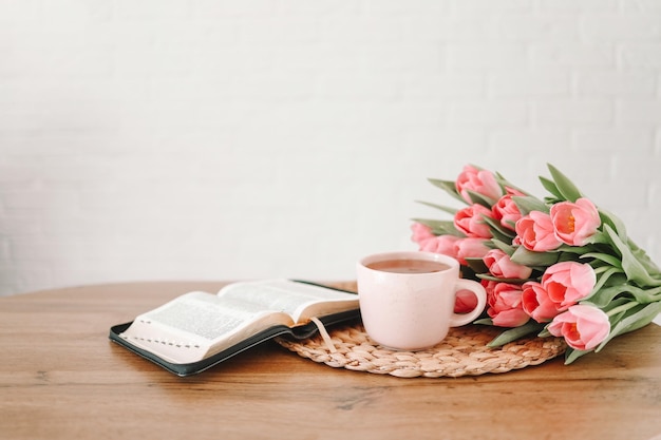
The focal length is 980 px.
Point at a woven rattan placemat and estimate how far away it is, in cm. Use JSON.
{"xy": [428, 361], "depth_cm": 95.3}
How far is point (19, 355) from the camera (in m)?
1.00
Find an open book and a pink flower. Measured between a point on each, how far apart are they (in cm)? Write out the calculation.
Open book: pixel (230, 322), depth ≈ 100.1 cm
Pink flower: pixel (581, 326), depth ≈ 92.0 cm
Gap in the image plane ≈ 33.8 cm
Depth gap = 100.1 − 92.0 = 8.1 cm
Total distance = √(gap in the image plane² + depth gap²) = √(33.8² + 8.1²) = 34.8 cm
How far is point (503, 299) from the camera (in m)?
1.01
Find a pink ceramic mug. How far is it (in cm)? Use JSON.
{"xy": [412, 298], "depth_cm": 96.7}
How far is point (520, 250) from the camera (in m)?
0.98
